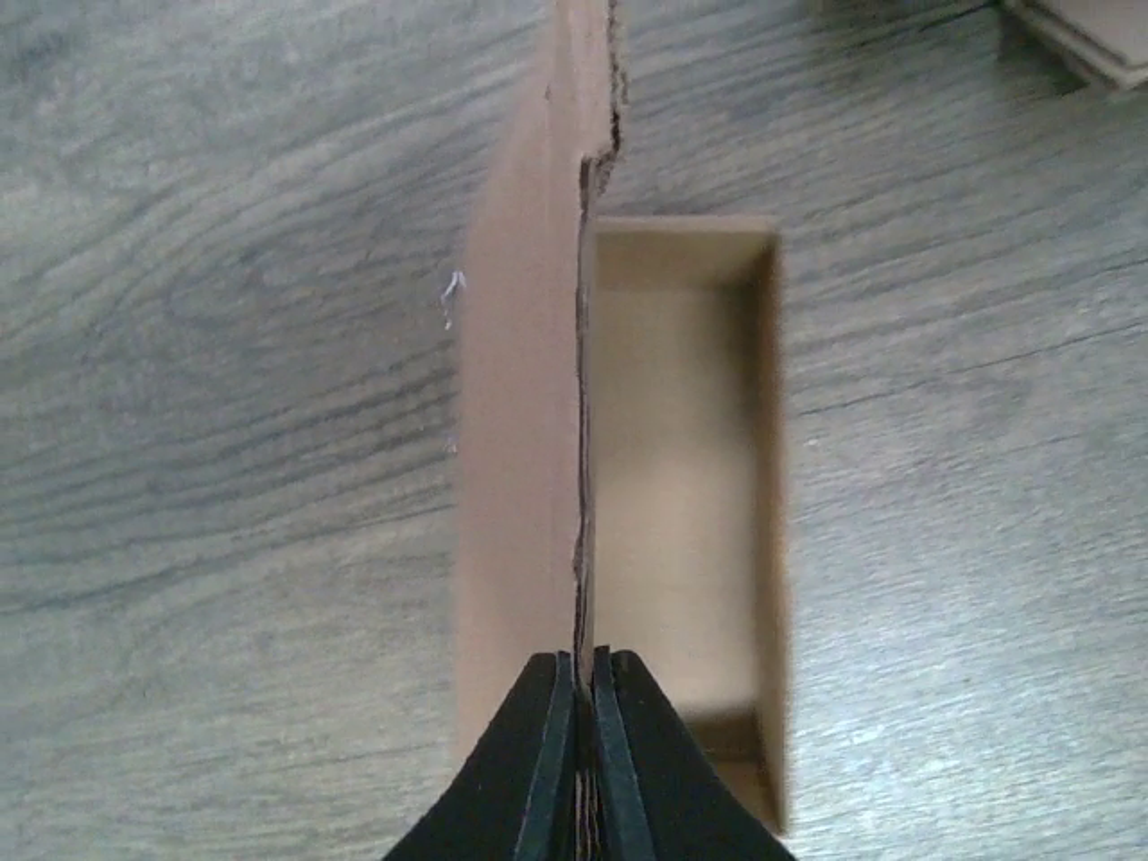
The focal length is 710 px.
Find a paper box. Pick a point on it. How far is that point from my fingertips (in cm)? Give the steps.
Where the fingertips would meet: pixel (585, 692), depth ≈ 9.5 cm
Paper box: pixel (619, 366), depth ≈ 26.1 cm
Forward = object depth - fingertip depth = 26.1 - 9.5 = 16.6 cm
Right of the fingertips ≈ 1.4 cm
Down from the fingertips ≈ -6.0 cm
Straight-line distance = sqrt(forward^2 + right^2 + down^2) = sqrt(16.6^2 + 1.4^2 + (-6.0)^2) = 17.7 cm
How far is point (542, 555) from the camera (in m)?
0.26
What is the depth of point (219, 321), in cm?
28.8
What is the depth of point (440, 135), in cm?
27.8
